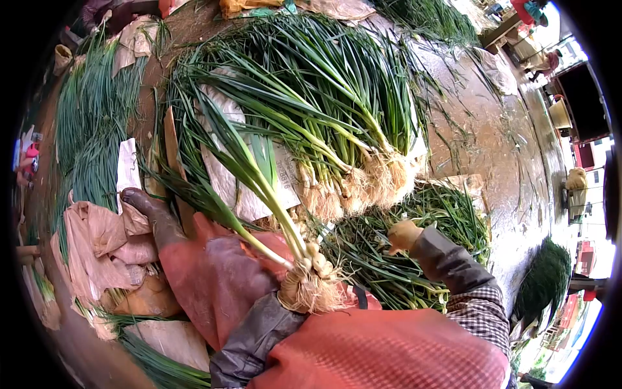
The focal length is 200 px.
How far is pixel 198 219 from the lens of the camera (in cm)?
44.0

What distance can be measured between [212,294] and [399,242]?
450 mm

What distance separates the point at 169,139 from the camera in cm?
58.9

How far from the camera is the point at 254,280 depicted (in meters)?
0.35

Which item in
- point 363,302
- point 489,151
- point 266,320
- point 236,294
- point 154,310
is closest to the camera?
point 266,320

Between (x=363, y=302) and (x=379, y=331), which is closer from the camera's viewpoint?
(x=379, y=331)

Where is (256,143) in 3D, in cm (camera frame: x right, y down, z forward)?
(-16.1, -13.9, 50.8)

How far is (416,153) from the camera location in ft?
2.52

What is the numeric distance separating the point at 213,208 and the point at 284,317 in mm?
310

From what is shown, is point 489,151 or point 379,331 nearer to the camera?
point 379,331

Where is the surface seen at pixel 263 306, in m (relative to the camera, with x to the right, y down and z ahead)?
(-0.095, 0.199, 0.311)

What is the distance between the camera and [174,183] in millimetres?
621

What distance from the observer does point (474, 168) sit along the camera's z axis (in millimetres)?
928

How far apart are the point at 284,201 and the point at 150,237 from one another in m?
0.60

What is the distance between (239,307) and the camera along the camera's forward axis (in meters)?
0.33

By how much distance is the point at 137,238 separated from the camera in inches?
21.16

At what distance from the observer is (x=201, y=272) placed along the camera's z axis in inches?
13.11

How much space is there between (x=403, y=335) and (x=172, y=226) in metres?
0.66

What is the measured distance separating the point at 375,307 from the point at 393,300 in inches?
11.50

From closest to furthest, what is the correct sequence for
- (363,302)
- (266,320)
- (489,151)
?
(266,320) < (363,302) < (489,151)

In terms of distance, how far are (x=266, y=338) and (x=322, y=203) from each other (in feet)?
1.37

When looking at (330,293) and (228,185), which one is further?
(228,185)

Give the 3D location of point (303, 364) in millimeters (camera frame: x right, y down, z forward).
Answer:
(-17, 221, 191)
